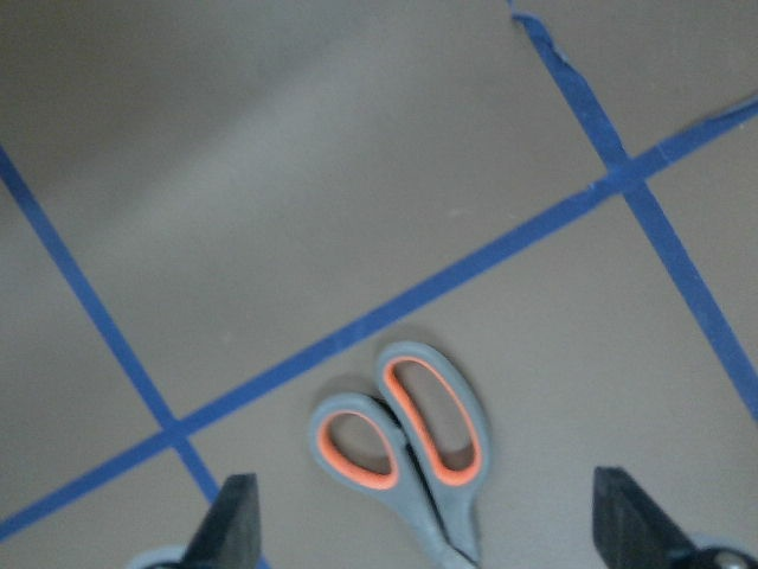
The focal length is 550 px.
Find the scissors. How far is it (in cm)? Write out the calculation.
Position in the image: (432, 494)
Edge pixels: (384, 501), (474, 395)
Size in the image = sqrt((474 - 384)^2 + (501 - 395)^2) = 139 px
Physical size ≈ 6.6 cm
Distance from the camera = focal length * physical size / size in the image = 550 * 6.6 / 139 = 26.1 cm
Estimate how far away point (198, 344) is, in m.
0.263
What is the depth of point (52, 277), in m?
0.271
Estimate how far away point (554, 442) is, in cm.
24.2
